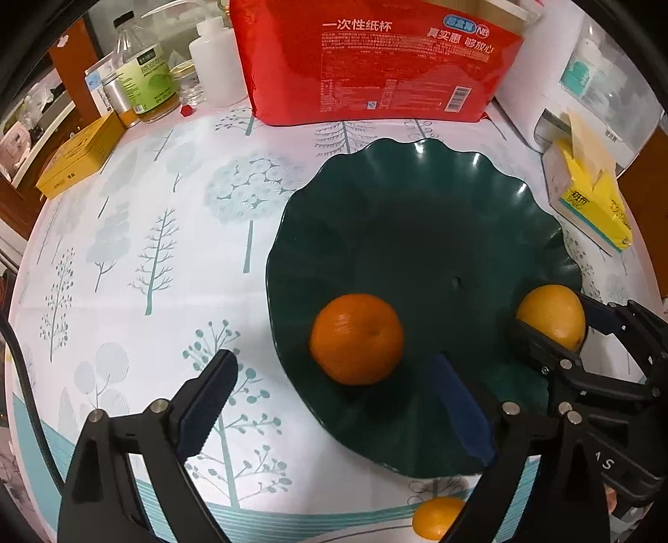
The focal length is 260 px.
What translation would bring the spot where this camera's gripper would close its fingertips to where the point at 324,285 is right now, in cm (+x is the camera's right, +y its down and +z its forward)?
(-0.5, -3.4, 1.8)

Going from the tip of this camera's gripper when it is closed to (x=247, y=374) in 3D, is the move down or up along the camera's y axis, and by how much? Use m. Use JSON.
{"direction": "down", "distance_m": 0.020}

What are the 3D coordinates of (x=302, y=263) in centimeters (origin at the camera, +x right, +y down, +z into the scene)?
(-1.7, -1.1, 14.7)

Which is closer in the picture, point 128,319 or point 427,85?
point 128,319

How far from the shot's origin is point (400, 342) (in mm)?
117

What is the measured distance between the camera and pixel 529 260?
16.2 centimetres

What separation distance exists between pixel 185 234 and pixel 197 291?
0.053 metres

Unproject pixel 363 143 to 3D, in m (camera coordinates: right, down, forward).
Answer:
(0.029, -0.130, 0.215)

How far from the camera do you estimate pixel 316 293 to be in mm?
144

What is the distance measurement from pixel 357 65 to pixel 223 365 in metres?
0.236

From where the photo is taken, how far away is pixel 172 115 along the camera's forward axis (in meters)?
0.254

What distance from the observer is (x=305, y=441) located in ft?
0.419

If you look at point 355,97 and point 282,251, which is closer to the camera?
point 282,251

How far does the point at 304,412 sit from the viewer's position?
0.135m

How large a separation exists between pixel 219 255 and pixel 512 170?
0.990ft

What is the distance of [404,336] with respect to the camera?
145 mm

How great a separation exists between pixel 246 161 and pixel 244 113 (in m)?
0.096

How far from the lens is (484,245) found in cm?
16.7

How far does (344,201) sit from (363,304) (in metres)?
0.084

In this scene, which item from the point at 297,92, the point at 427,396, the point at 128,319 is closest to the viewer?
the point at 427,396

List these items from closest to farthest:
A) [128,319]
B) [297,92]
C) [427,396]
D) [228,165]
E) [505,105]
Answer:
[427,396]
[128,319]
[297,92]
[228,165]
[505,105]

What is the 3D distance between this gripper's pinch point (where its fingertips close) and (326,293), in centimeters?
3.3

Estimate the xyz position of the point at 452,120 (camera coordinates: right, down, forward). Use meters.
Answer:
(0.143, -0.194, 0.236)

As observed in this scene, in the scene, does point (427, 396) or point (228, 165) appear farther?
point (228, 165)

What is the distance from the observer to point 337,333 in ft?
0.364

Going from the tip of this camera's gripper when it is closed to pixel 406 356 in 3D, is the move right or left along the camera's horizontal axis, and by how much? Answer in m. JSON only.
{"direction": "right", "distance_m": 0.043}

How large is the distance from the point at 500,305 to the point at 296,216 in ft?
0.493
